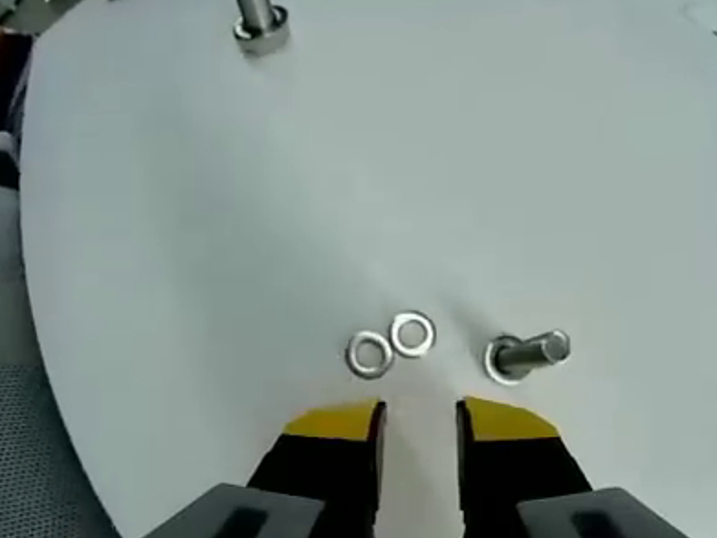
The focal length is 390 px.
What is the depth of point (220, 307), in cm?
15.7
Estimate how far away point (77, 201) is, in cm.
17.7
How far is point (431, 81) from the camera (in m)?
0.21
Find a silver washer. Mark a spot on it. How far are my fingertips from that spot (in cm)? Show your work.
Where the fingertips would meet: at (438, 390), depth ≈ 12.8 cm
Silver washer: at (408, 318), depth ≈ 15.7 cm
Ahead = object depth - fingertip depth = 15.7 - 12.8 = 2.9 cm
Right of the fingertips ≈ -1.1 cm
Down from the fingertips ≈ -2.0 cm
Straight-line distance = sqrt(ahead^2 + right^2 + down^2) = sqrt(2.9^2 + (-1.1)^2 + (-2.0)^2) = 3.7 cm
